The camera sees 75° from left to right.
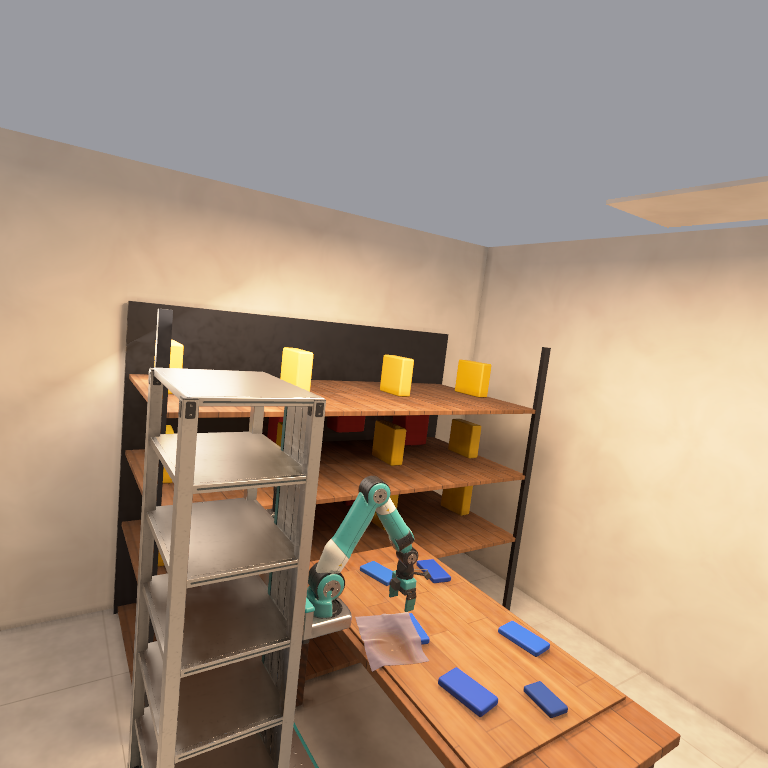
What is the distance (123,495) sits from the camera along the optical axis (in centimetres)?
288.7

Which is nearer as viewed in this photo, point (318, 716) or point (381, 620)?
point (381, 620)

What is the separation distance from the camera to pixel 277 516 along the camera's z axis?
5.604 feet

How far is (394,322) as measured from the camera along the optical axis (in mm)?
3783

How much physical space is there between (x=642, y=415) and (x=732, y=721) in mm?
1646

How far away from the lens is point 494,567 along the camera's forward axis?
4017 millimetres

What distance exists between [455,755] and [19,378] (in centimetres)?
262.0

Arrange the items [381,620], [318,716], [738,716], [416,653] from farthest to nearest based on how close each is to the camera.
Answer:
[738,716] → [318,716] → [381,620] → [416,653]

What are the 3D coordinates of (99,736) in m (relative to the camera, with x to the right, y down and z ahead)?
(-1.224, 1.517, 2.151)

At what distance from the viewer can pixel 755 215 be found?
222.0 centimetres

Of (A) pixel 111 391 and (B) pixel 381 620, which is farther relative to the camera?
(A) pixel 111 391

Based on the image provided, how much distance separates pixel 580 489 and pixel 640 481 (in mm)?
430

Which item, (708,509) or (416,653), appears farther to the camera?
(708,509)

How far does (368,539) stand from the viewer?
3.048 m

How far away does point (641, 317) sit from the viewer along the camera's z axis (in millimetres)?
3064

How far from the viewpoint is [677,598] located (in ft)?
9.347

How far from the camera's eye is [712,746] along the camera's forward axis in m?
2.487

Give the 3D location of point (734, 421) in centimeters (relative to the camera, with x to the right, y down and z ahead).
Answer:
(184.6, 19.8, 263.3)

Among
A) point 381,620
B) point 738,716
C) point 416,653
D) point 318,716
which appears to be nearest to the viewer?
point 416,653

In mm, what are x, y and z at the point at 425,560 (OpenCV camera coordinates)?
(208, 883, 2501)

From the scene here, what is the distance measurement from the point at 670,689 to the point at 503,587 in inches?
47.59

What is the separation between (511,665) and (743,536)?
1.606 m

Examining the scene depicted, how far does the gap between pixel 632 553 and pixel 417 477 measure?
141.9 centimetres
